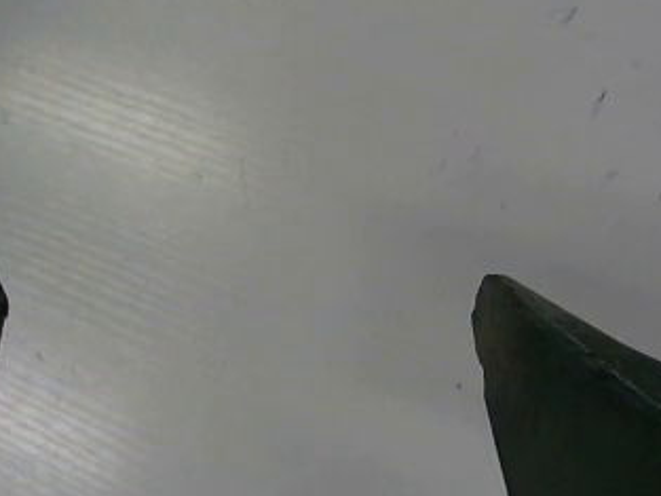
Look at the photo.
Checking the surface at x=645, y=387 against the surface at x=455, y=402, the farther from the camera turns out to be the surface at x=455, y=402.
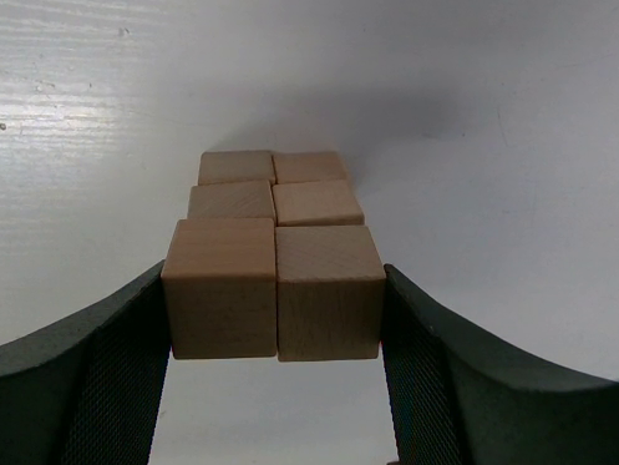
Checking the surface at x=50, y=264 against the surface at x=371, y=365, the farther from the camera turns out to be the surface at x=371, y=365.
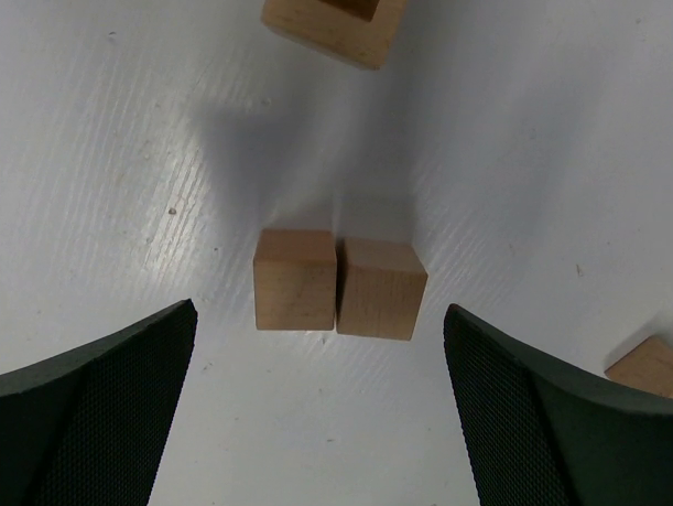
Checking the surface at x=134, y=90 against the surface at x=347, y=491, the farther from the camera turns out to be the surface at x=347, y=491.
